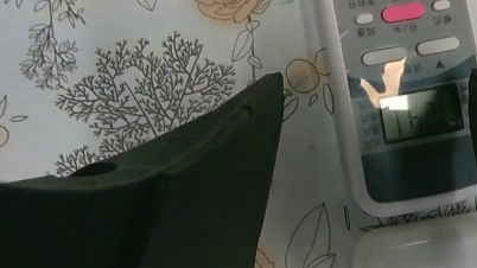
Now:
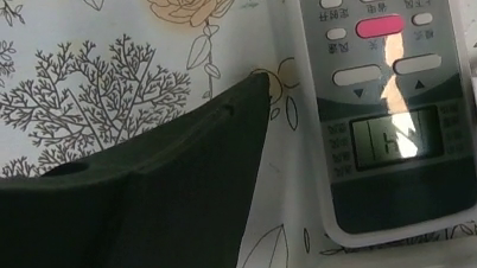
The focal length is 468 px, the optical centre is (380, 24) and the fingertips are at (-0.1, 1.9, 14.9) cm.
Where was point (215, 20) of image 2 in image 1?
[256, 16]
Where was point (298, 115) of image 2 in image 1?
[334, 99]
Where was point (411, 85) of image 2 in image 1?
[432, 65]
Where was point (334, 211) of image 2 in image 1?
[364, 181]
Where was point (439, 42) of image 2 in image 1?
[456, 26]
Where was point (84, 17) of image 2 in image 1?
[139, 17]
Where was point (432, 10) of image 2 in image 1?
out of view
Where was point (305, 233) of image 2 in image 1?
[345, 211]
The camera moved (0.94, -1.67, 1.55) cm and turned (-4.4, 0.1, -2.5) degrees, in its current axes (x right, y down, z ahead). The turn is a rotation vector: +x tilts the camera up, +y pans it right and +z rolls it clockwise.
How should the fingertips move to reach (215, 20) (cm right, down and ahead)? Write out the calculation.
In image 1: (256, 16)
Lens distortion: small
Without the rotation = (256, 16) rotated by (4.4, -0.1, 2.5) degrees = (256, -26)
Shift in y = -26 - 20 = -46 px
Pixels from centre = -26 - 24 = -50 px
Depth = (focal length · move down - pixels from centre · move ahead) / shift = (468 · (-1.67) - (-50) · 1.55) / (-46) = (-781.56 - (-77.5)) / (-46) = -704.06 / (-46) = 15.3 cm
Right of the camera = (x - centre x) · depth / focal length = (215 - 380) · 15.3 / 468 = -5.4 cm
Down from the camera = (y - centre y) · depth / focal length = (20 - 24) · 15.3 / 468 = -0.1 cm
From the fingertips = (right, down, depth) - fingertips = (-5.4, -0.1, 15.3) - (-0.1, 1.9, 14.9) = (-5.3, -2.0, 0.4) cm
Between the fingers? no
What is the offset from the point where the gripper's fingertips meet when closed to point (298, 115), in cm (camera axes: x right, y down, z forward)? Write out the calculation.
In image 1: (334, 99)
Lens distortion: small
Without the rotation = (334, 99) rotated by (4.4, -0.1, 2.5) degrees = (331, 60)
Shift in y = 60 - 115 = -55 px
Pixels from centre = 60 - 24 = 36 px
Depth = (focal length · move down - pixels from centre · move ahead) / shift = (468 · (-1.67) - 36 · 1.55) / (-55) = (-781.56 - 55.8) / (-55) = -837.36 / (-55) = 15.2 cm
Right of the camera = (x - centre x) · depth / focal length = (298 - 380) · 15.2 / 468 = -2.7 cm
Down from the camera = (y - centre y) · depth / focal length = (115 - 24) · 15.2 / 468 = 3.0 cm
From the fingertips = (right, down, depth) - fingertips = (-2.7, 3.0, 15.2) - (-0.1, 1.9, 14.9) = (-2.6, 1.1, 0.3) cm
Between the fingers? maybe
